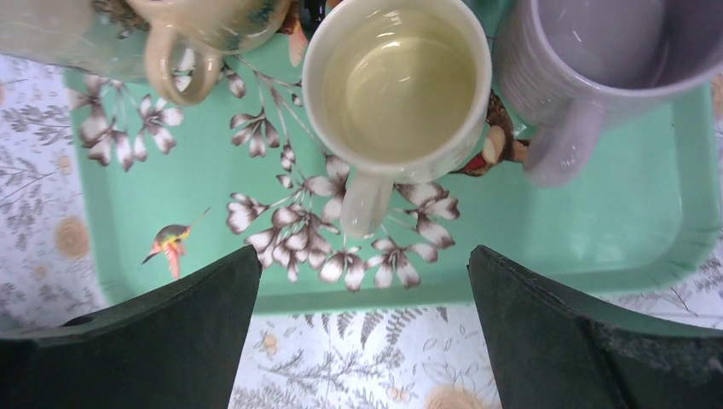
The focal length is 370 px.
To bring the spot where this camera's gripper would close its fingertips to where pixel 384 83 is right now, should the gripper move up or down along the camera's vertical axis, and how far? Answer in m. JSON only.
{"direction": "up", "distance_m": 0.085}

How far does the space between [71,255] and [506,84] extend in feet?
1.297

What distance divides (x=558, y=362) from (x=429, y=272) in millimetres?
182

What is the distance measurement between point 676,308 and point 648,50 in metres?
0.162

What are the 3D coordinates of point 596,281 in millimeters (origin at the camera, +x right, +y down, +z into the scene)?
(148, 47, 234)

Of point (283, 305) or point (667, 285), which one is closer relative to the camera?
point (667, 285)

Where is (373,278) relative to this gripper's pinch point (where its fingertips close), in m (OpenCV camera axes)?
(0.007, 0.033, 0.123)

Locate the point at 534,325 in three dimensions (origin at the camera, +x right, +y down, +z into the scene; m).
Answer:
(0.043, 0.029, 0.092)

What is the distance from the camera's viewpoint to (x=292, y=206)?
28.1 cm

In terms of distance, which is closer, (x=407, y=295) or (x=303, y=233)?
(x=407, y=295)

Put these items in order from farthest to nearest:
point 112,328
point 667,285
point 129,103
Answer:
point 129,103 → point 667,285 → point 112,328

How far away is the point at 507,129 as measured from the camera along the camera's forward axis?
0.799ft

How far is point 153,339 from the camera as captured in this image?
77 millimetres

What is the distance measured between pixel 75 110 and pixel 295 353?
0.273m

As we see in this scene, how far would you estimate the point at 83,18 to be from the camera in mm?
208

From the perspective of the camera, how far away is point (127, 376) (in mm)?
68

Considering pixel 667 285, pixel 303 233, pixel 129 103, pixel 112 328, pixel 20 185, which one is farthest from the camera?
pixel 20 185

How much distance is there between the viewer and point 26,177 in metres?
0.344

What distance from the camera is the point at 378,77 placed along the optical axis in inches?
7.82

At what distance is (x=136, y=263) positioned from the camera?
0.319 meters

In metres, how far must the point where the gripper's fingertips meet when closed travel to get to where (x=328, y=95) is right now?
0.090

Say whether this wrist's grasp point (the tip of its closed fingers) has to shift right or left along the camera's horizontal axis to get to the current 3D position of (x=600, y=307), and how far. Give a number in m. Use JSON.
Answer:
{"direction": "right", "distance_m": 0.056}

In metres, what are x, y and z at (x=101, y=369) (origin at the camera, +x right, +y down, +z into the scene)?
(-0.045, 0.027, 0.062)

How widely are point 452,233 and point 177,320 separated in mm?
201

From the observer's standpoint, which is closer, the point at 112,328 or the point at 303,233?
the point at 112,328

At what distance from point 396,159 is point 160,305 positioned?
124mm

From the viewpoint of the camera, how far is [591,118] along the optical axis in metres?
0.165
